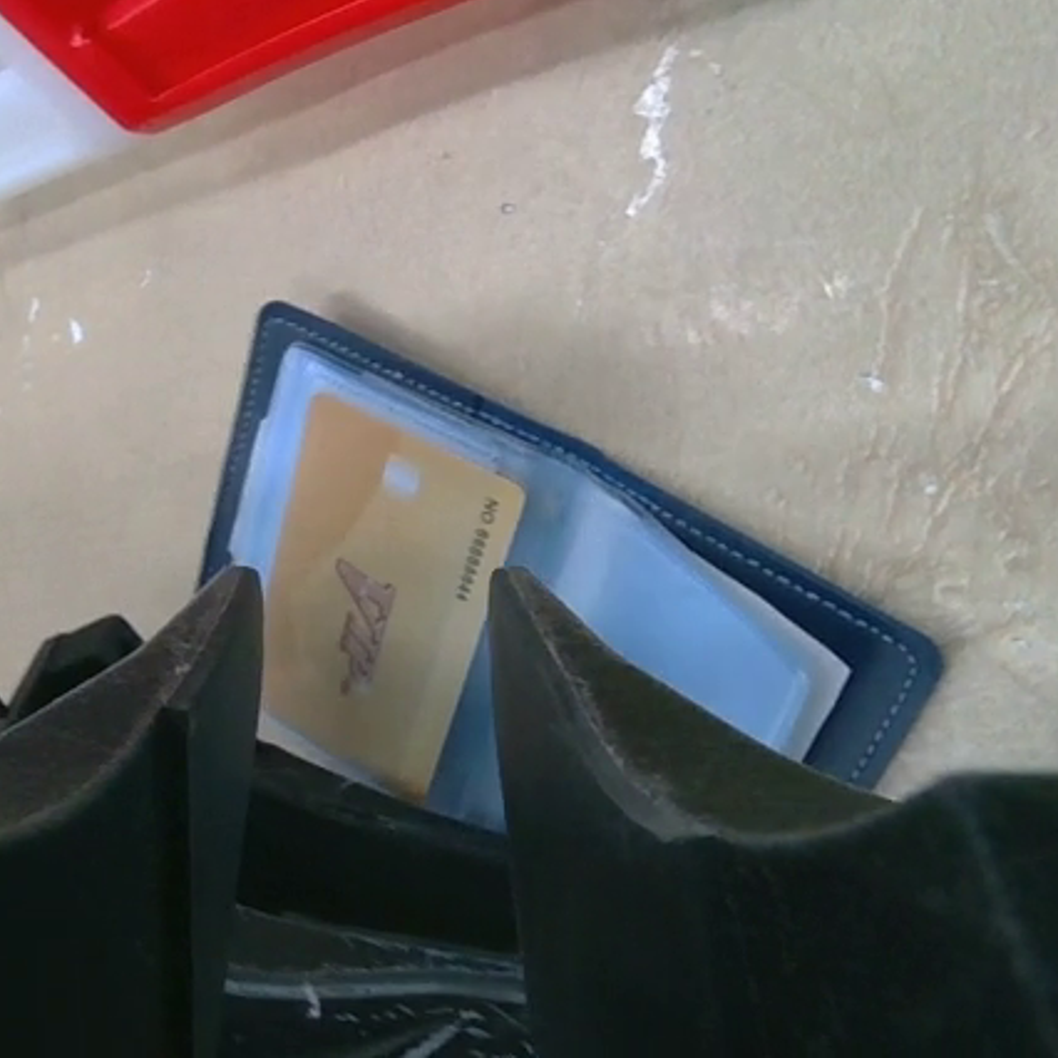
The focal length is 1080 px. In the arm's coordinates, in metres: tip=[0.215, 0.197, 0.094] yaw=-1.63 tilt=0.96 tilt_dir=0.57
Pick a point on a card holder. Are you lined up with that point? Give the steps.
Card holder: at (718, 617)
Where the gripper would land if it went straight down: (634, 506)
Offset right in the image: about 0.017 m
Offset up in the image: about -0.019 m
Image right, in the arm's axes = (cos(yaw), sin(yaw)) = (cos(-1.63), sin(-1.63)) = (-0.059, -0.998)
Image up, in the arm's axes = (-sin(yaw), cos(yaw)) = (0.998, -0.059)
Move = offset right * image right + offset up * image up = 0.017 * (-0.059, -0.998) + (-0.019) * (0.998, -0.059) = (-0.020, -0.016) m
Goal = tip + move = (0.215, 0.197) + (-0.020, -0.016) = (0.195, 0.181) m
Length of the move = sqrt((-0.020)^2 + (-0.016)^2) = 0.026 m
Lined up (within 0.02 m)? 0.026 >= 0.02, so no
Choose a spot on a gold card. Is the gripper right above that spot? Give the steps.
Gold card: at (398, 530)
Where the gripper would land if it went straight down: (634, 506)
Offset right in the image: about -0.052 m
Offset up in the image: about -0.011 m
Image right, in the arm's axes = (cos(yaw), sin(yaw)) = (cos(-1.63), sin(-1.63)) = (-0.059, -0.998)
Image up, in the arm's axes = (-sin(yaw), cos(yaw)) = (0.998, -0.059)
Move = offset right * image right + offset up * image up = -0.052 * (-0.059, -0.998) + (-0.011) * (0.998, -0.059) = (-0.008, 0.053) m
Goal = tip + move = (0.215, 0.197) + (-0.008, 0.053) = (0.207, 0.250) m
Length of the move = sqrt((-0.008)^2 + 0.053^2) = 0.054 m
Lined up (within 0.02 m)? 0.054 >= 0.02, so no
